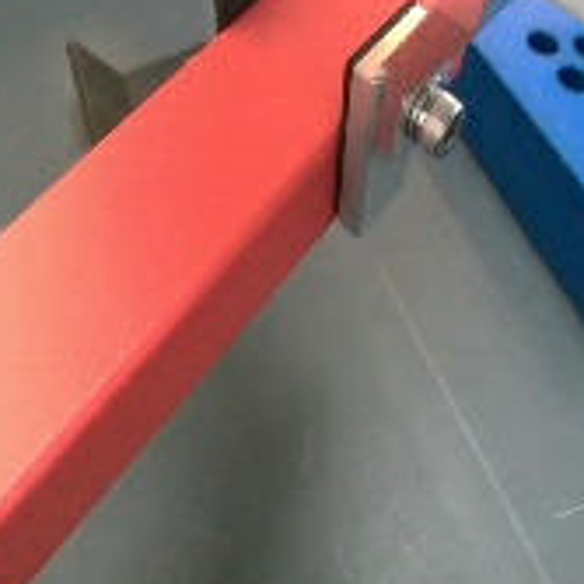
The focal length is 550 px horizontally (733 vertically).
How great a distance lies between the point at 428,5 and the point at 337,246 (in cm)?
17.0

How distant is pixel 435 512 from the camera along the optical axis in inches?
9.82

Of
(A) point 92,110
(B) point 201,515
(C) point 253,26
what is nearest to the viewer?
(C) point 253,26

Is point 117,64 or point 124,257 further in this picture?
point 117,64

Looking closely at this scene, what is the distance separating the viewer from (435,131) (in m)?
0.12

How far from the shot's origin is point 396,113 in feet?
0.41

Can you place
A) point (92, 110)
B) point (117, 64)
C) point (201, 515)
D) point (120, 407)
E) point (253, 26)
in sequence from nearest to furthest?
point (120, 407), point (253, 26), point (201, 515), point (92, 110), point (117, 64)

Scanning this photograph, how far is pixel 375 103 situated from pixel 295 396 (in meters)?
0.17

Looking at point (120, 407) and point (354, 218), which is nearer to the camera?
point (120, 407)

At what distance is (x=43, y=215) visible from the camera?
0.12m

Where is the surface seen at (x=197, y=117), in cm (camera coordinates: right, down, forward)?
(-2.3, -3.2, 13.2)

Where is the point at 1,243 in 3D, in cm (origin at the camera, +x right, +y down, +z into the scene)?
(-6.5, -0.8, 12.0)

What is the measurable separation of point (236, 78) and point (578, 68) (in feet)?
0.82

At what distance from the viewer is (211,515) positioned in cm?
24.8

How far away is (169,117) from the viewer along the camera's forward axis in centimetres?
13.2

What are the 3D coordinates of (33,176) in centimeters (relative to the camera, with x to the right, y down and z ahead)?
(-16.2, -5.4, 33.3)

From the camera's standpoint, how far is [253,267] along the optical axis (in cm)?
12.8

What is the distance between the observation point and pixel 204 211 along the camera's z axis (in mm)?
121

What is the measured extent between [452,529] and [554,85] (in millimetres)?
186

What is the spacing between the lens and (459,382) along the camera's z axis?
10.89 inches

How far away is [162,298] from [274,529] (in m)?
0.15

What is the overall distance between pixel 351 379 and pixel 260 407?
0.05 m
